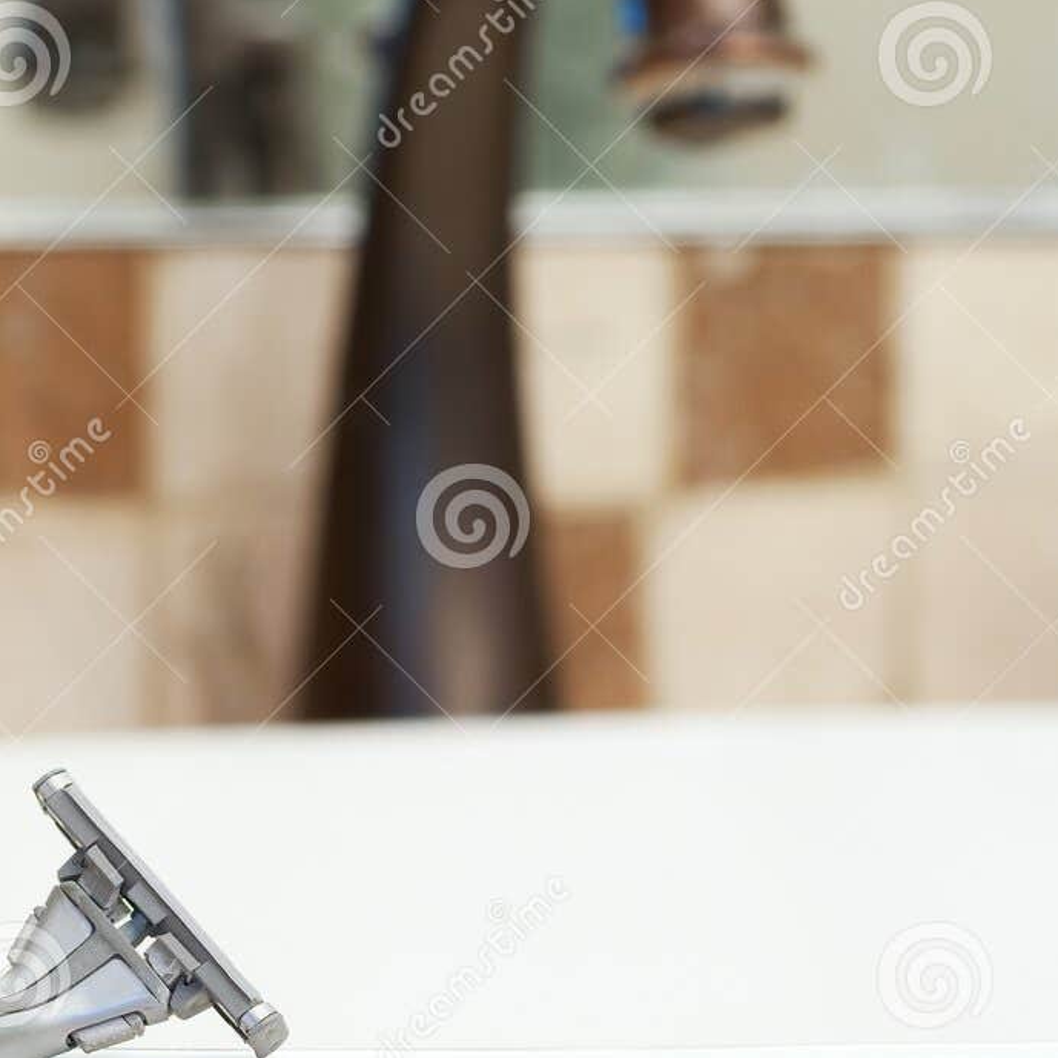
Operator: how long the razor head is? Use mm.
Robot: 42 mm
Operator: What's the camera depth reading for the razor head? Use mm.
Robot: 379 mm
